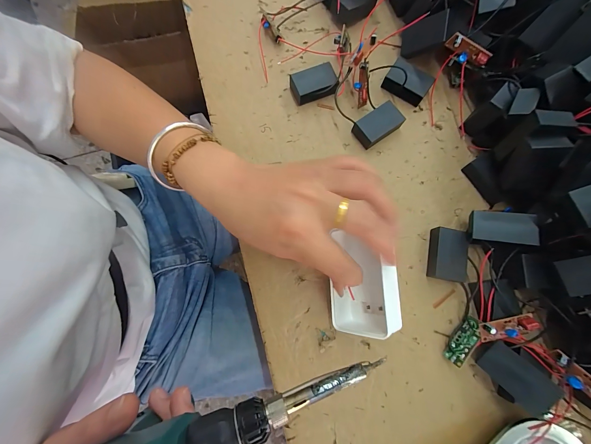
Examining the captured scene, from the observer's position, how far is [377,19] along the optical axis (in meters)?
0.309

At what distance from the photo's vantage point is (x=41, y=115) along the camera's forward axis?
0.658 feet

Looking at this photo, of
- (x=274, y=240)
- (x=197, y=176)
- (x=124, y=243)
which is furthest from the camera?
(x=124, y=243)

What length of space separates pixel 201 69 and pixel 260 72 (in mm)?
69

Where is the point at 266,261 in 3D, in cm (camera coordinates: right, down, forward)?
(-2.9, 3.9, 24.9)

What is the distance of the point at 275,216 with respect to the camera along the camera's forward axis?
0.152 m

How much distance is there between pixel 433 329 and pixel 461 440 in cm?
9.0

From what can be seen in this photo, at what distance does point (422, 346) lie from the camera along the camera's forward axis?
0.232 m

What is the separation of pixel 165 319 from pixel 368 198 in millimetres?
312

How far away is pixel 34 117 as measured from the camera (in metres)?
0.197

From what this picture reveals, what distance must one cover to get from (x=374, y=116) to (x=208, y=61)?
20.2 cm

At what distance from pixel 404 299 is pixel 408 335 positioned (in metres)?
0.033

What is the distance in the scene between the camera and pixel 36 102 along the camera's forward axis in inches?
7.68

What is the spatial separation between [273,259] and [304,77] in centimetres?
19.8

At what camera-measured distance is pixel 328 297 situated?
0.238 metres

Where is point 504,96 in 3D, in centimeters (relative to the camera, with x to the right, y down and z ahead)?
(19.6, -11.7, 23.6)

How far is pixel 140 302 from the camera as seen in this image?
291 millimetres

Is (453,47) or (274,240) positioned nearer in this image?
(274,240)

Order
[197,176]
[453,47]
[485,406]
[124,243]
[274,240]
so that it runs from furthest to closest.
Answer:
1. [124,243]
2. [453,47]
3. [485,406]
4. [197,176]
5. [274,240]

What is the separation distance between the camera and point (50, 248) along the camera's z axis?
0.167 meters

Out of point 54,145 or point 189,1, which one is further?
point 189,1

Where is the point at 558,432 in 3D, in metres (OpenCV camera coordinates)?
(0.212, 0.170, 0.203)
